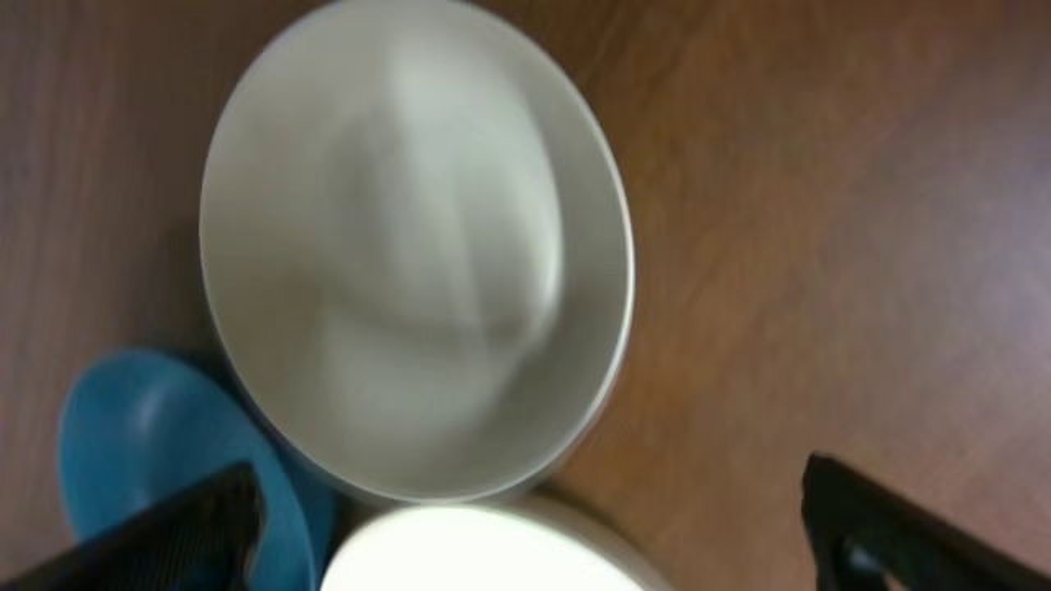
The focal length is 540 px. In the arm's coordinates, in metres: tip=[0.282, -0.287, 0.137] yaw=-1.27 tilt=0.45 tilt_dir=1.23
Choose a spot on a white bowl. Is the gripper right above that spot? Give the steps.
White bowl: at (419, 247)
Going straight down, the gripper lands at: (643, 326)
Offset right in the image ≈ -0.108 m
Offset up in the image ≈ 0.029 m
Image right, in the arm's axes = (cos(yaw), sin(yaw)) = (cos(-1.27), sin(-1.27)) = (0.296, -0.955)
Image up, in the arm's axes = (-sin(yaw), cos(yaw)) = (0.955, 0.296)
Move = offset right * image right + offset up * image up = -0.108 * (0.296, -0.955) + 0.029 * (0.955, 0.296) = (-0.004, 0.112) m
New position = tip + move = (0.282, -0.287) + (-0.004, 0.112) = (0.278, -0.175) m
Length of the move = sqrt((-0.004)^2 + 0.112^2) = 0.112 m
Lined up (within 0.02 m)? 0.112 >= 0.02, so no
